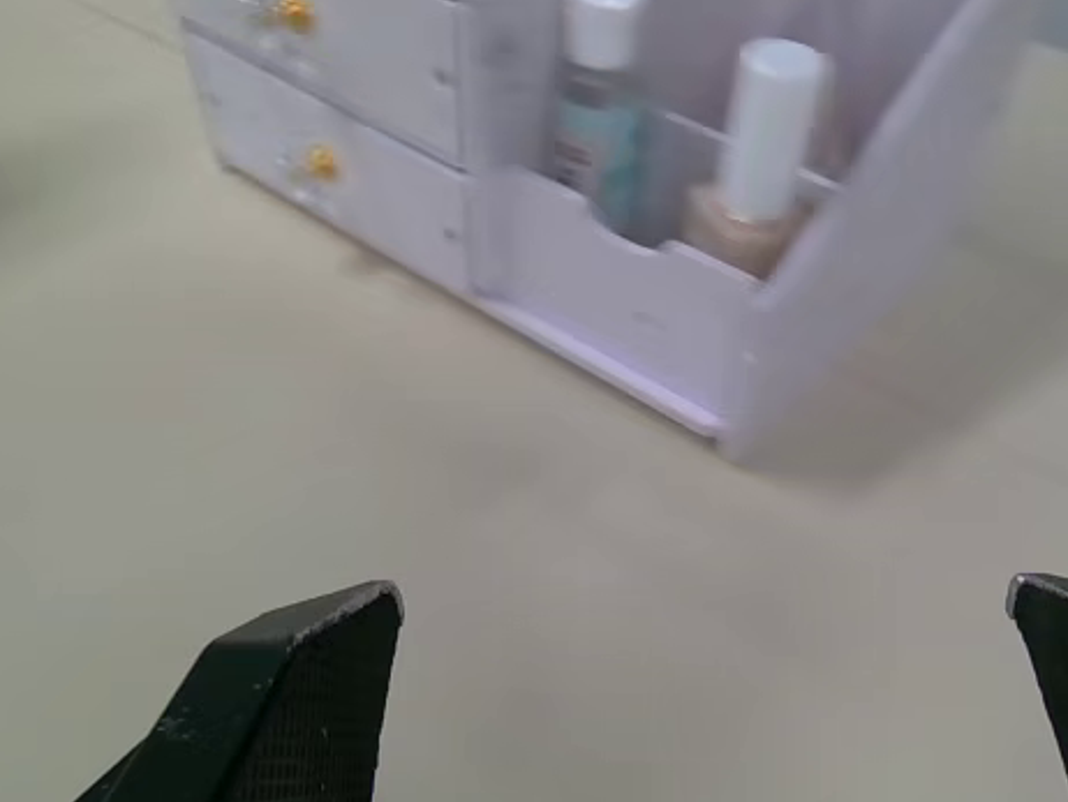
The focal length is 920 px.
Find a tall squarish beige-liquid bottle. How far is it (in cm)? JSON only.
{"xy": [745, 220], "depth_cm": 27.0}
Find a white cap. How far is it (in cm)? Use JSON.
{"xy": [780, 77], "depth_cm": 24.2}
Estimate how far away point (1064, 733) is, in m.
0.091
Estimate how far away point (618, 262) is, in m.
0.287
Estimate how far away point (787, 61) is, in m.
0.242
